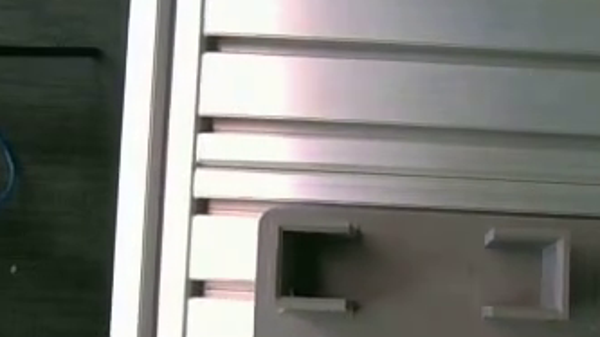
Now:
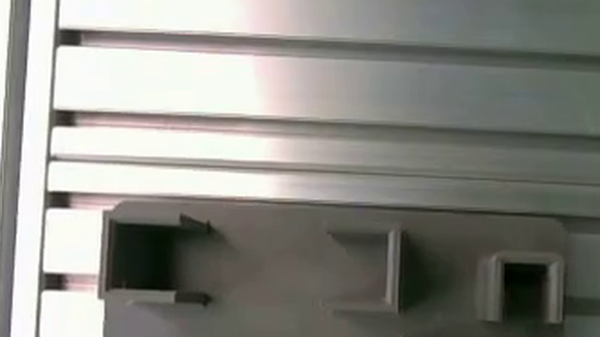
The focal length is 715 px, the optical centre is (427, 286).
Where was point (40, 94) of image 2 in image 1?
[186, 101]
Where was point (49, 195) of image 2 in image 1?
[195, 201]
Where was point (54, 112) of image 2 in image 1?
[200, 118]
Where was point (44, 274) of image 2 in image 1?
[189, 281]
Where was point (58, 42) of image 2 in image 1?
[203, 48]
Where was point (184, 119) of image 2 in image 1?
[331, 126]
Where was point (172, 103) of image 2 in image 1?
[319, 110]
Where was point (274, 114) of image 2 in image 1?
[424, 121]
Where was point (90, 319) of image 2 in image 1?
[239, 326]
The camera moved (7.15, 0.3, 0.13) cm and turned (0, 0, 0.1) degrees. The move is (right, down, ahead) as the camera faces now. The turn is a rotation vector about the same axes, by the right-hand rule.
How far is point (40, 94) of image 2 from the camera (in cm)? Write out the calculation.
Match in image 1: (186, 101)
Lens distortion: small
Corrected for the turn = (186, 101) rotated by (0, 0, -0.1) degrees = (186, 101)
Shift in x = 186 − 40 = 146 px
Pixels from centre = 186 − 427 = -241 px
Depth = (focal length × move right − pixels from centre × move ahead) ÷ shift = (715 × 7.15 − (-241) × 0.13) ÷ 146 = (5112.25 − (-31.33)) ÷ 146 = 5143.58 ÷ 146 = 35.2 cm
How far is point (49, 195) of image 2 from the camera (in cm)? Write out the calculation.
Match in image 1: (195, 201)
Lens distortion: small
Corrected for the turn = (195, 201) rotated by (0, 0, -0.1) degrees = (195, 201)
Shift in x = 195 − 49 = 146 px
Pixels from centre = 195 − 427 = -232 px
Depth = (focal length × move right − pixels from centre × move ahead) ÷ shift = (715 × 7.15 − (-232) × 0.13) ÷ 146 = (5112.25 − (-30.16)) ÷ 146 = 5142.41 ÷ 146 = 35.2 cm
